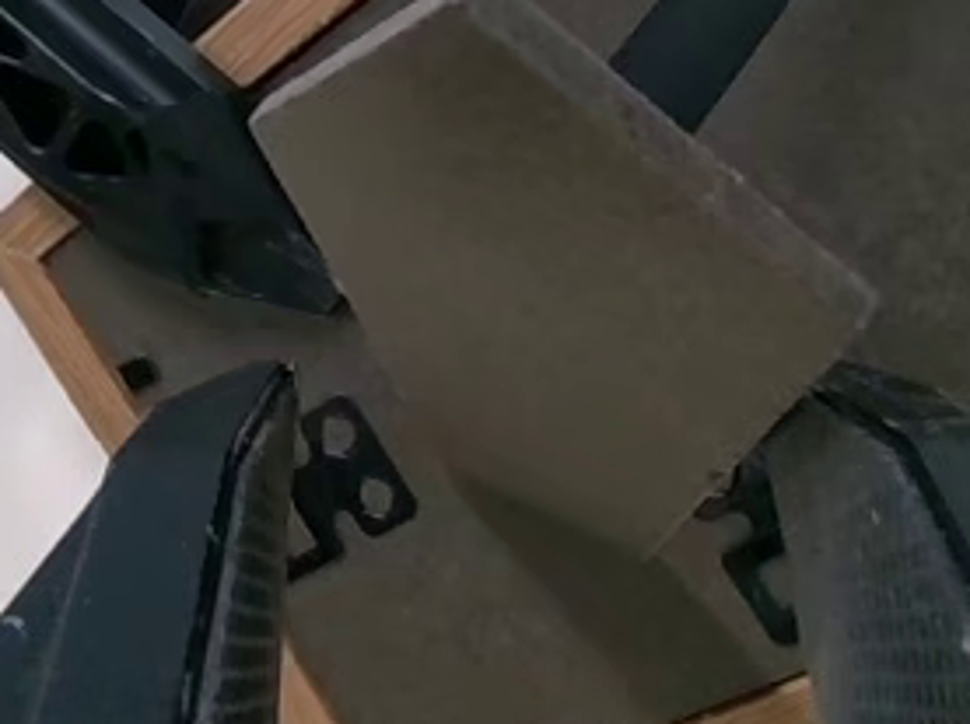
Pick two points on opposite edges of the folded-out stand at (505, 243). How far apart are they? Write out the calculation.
True span ≈ 4.4 cm
Opposite edges: (303, 73), (750, 450)
Span in pixels = sqrt((750 - 303)^2 + (450 - 73)^2) = 585 px
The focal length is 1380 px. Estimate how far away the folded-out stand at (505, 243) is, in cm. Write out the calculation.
Distance from the camera = focal length * true span / span in pixels = 1380 * 4.4 / 585 = 10.4 cm
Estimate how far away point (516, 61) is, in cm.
8.9
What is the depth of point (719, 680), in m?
0.165
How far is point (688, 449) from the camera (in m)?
0.106
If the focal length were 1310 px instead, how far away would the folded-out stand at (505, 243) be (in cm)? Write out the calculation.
Distance from the camera = focal length * true span / span in pixels = 1310 * 4.4 / 585 = 9.9 cm
